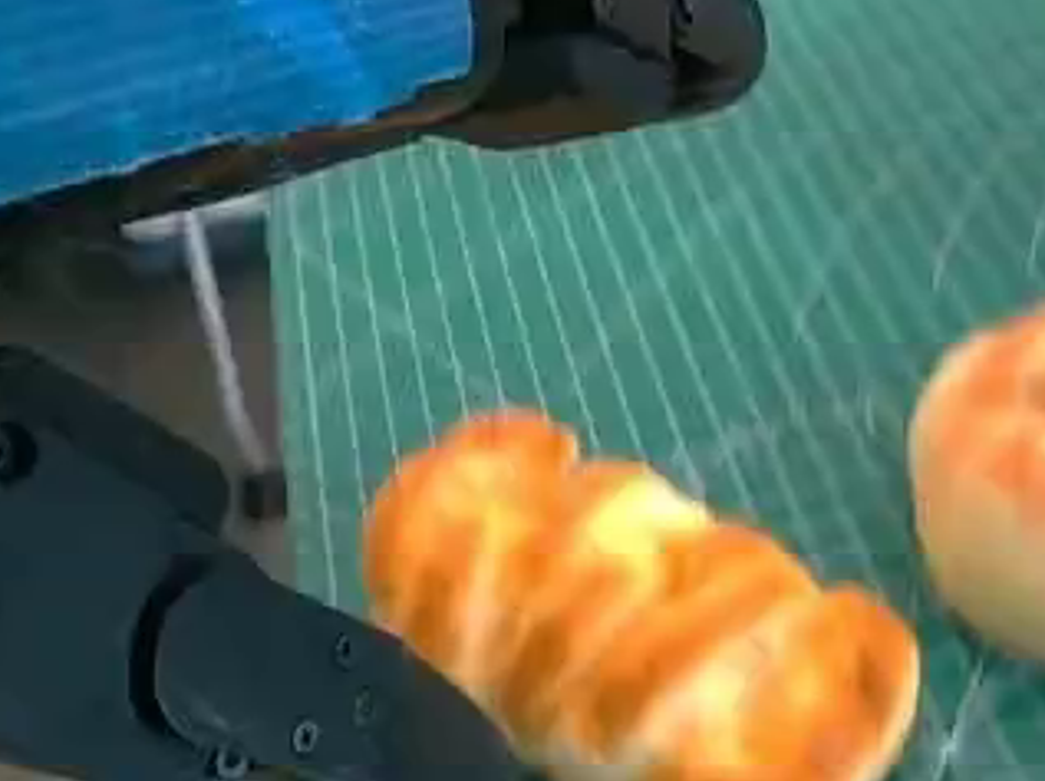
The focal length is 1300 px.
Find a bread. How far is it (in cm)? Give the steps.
Position in the image: (651, 647)
Edge pixels: (550, 775), (704, 511)
Size in the image = √((704 - 550)² + (775 - 511)²) = 306 px
Real size ≈ 5.5 cm
Depth = focal length · real size / size in the image = 1300 · 5.5 / 306 = 23.4 cm
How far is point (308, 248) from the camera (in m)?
0.374
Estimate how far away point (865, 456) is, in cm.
29.2
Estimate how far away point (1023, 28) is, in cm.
37.2
